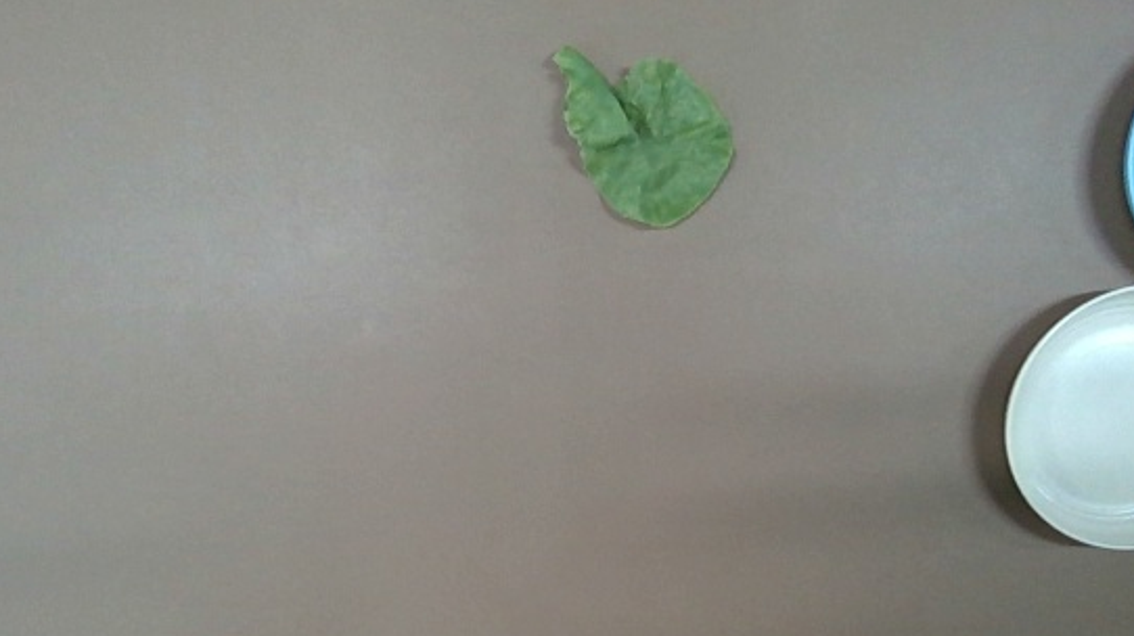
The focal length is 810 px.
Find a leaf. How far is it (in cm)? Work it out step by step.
Position in the image: (655, 139)
Edge pixels: (583, 159), (698, 86)
Span in pixels = sqrt((698 - 583)^2 + (159 - 86)^2) = 136 px
Actual span: about 9.7 cm
Depth = focal length * actual span / span in pixels = 810 * 9.7 / 136 = 57.8 cm
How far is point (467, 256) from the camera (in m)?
0.614
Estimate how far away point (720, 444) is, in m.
0.631
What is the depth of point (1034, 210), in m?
0.594
